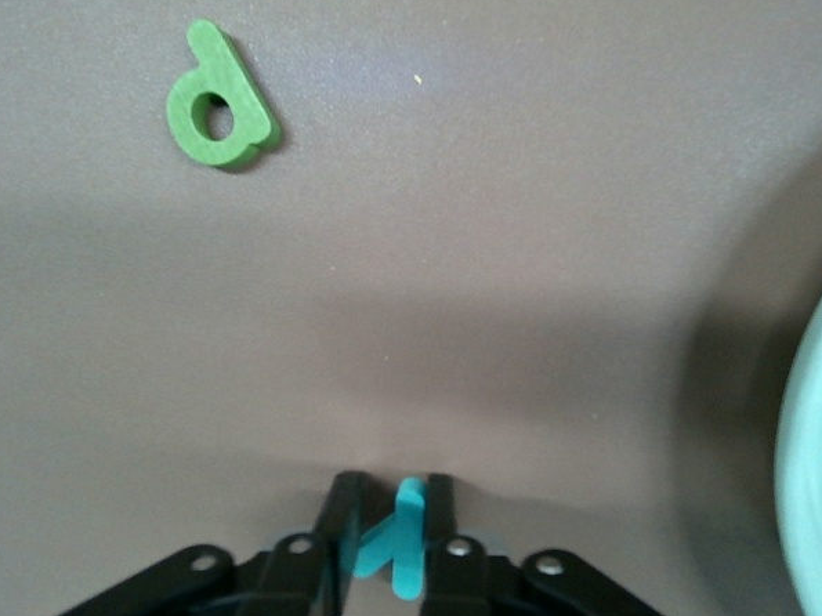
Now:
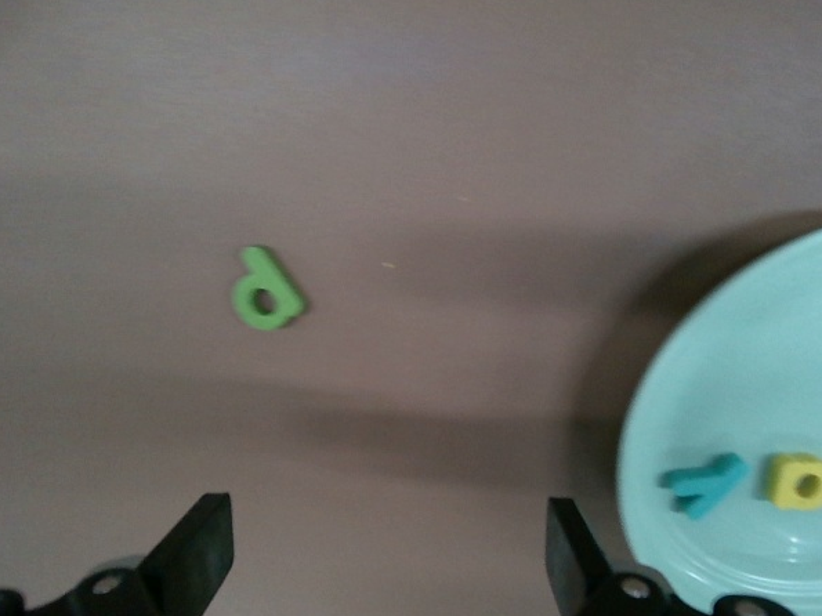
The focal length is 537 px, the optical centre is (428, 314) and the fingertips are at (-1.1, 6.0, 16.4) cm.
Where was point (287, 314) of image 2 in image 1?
[249, 142]
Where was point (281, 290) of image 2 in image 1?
[241, 99]
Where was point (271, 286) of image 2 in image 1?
[226, 90]
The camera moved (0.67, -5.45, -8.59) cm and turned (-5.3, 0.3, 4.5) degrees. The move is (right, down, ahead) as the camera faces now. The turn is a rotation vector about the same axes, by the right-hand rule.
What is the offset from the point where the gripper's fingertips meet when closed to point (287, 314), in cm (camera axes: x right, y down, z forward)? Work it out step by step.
Same point in image 1: (249, 142)
Lens distortion: small
Without the rotation = (249, 142) rotated by (5.3, -0.3, -4.5) degrees = (224, 101)
Disparity in y = 101 − 314 = -213 px
Pixels from centre = 101 − 314 = -213 px
Depth = (focal length × move down − pixels from centre × move ahead) ÷ disparity = (537 × (-5.45) − (-213) × (-8.59)) ÷ (-213) = (-2926.65 − 1829.67) ÷ (-213) = -4756.32 ÷ (-213) = 22.3 cm
Right of the camera = (x − centre x) × depth ÷ focal length = (287 − 428) × 22.3 ÷ 537 = -5.9 cm
Down from the camera = (y − centre y) × depth ÷ focal length = (314 − 314) × 22.3 ÷ 537 = 0.0 cm
Offset = (right, down, depth) − fingertips = (-5.9, 0.0, 22.3) − (-1.1, 6.0, 16.4) = (-4.8, -6.0, 5.9) cm
Between the fingers? no
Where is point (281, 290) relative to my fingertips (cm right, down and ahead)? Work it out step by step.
Same point in image 1: (241, 99)
Lens distortion: small
Without the rotation = (241, 99) rotated by (5.3, -0.3, -4.5) degrees = (211, 55)
Disparity in y = 55 − 290 = -235 px
Pixels from centre = 55 − 314 = -259 px
Depth = (focal length × move down − pixels from centre × move ahead) ÷ disparity = (537 × (-5.45) − (-259) × (-8.59)) ÷ (-235) = (-2926.65 − 2224.81) ÷ (-235) = -5151.46 ÷ (-235) = 21.9 cm
Right of the camera = (x − centre x) × depth ÷ focal length = (281 − 428) × 21.9 ÷ 537 = -6.0 cm
Down from the camera = (y − centre y) × depth ÷ focal length = (290 − 314) × 21.9 ÷ 537 = -1.0 cm
Offset = (right, down, depth) − fingertips = (-6.0, -1.0, 21.9) − (-1.1, 6.0, 16.4) = (-4.9, -7.0, 5.5) cm
Between the fingers? no
